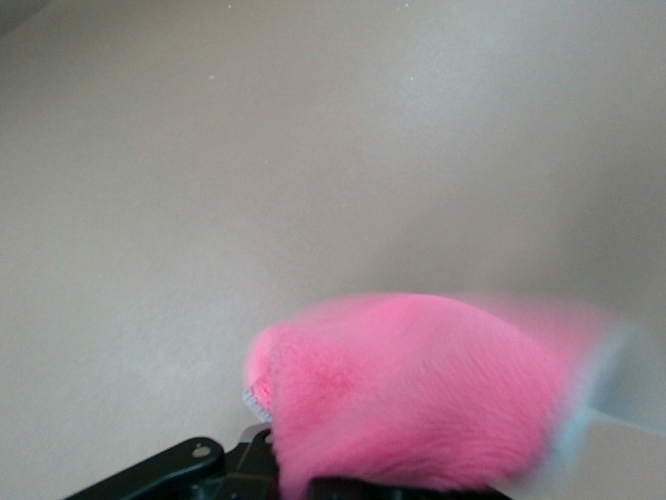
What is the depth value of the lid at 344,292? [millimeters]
Not in the image
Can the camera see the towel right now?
Yes
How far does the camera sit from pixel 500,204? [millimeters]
397 mm
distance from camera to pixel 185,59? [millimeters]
387 mm
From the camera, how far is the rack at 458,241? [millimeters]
No rack visible
